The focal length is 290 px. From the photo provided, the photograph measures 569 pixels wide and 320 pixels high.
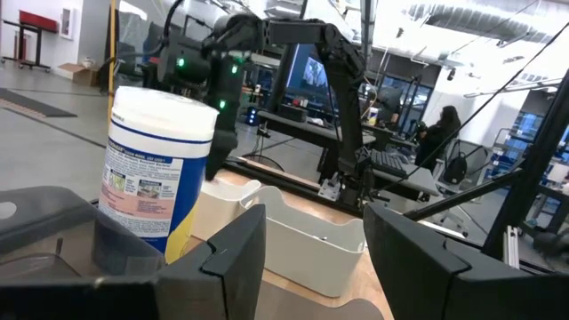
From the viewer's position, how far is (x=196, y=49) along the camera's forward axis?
17.62 inches

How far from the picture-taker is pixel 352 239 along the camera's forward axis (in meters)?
0.485

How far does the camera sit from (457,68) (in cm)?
487.7

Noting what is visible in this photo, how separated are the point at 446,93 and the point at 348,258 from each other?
5.422m

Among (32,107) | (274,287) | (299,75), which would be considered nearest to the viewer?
(274,287)

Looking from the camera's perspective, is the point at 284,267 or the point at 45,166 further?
the point at 45,166

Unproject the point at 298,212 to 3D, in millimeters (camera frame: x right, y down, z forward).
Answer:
(21, 91, 525)

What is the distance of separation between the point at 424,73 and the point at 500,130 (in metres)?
1.508

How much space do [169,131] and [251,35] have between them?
0.254 meters

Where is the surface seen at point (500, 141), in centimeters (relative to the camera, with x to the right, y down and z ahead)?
(342.1, -33.7, 455.5)

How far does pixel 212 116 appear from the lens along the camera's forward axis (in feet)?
1.027

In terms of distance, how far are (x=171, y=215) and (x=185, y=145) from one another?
0.083 m

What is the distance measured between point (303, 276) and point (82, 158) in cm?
281.2

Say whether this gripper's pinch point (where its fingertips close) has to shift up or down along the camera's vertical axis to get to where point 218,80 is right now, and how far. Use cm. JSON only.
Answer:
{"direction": "up", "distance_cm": 15.0}

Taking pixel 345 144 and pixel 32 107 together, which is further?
pixel 32 107

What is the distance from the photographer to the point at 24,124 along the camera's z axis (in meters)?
2.885

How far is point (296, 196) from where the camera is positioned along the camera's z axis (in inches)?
30.73

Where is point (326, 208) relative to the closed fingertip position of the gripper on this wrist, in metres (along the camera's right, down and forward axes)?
(0.094, 0.101, 0.647)

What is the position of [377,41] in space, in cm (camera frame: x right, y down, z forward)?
(159.5, -214.4, 505.1)

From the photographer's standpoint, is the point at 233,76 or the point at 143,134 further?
the point at 233,76

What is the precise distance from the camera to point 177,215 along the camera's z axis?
326 millimetres

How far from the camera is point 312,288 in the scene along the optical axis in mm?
405

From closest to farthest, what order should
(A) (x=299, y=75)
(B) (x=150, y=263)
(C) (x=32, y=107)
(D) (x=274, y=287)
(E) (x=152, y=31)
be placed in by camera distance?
(B) (x=150, y=263) < (D) (x=274, y=287) < (A) (x=299, y=75) < (C) (x=32, y=107) < (E) (x=152, y=31)

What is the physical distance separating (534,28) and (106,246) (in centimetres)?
544.4

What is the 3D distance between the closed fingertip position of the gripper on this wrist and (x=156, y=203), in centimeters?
24.9

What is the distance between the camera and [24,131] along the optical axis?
272.2cm

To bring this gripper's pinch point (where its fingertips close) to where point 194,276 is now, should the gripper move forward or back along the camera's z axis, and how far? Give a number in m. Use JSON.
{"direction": "back", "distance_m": 0.052}
